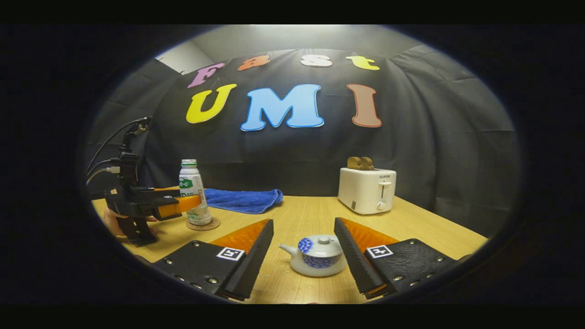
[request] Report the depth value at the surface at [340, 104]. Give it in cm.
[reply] 56.5 cm
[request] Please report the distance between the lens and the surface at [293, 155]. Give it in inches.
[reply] 23.1 in
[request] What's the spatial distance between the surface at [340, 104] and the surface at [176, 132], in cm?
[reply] 90.9 cm
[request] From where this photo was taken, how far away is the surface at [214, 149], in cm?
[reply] 62.1 cm
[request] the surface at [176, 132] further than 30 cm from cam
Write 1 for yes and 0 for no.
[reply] 1
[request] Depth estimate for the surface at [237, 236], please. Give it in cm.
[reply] 10.0 cm
